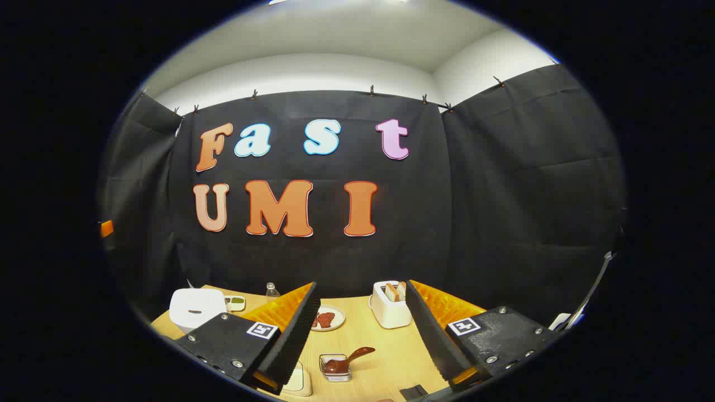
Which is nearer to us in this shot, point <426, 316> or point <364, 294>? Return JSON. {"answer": "point <426, 316>"}
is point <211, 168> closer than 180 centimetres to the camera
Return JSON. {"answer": true}
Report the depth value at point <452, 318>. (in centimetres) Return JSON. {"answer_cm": 7.6}
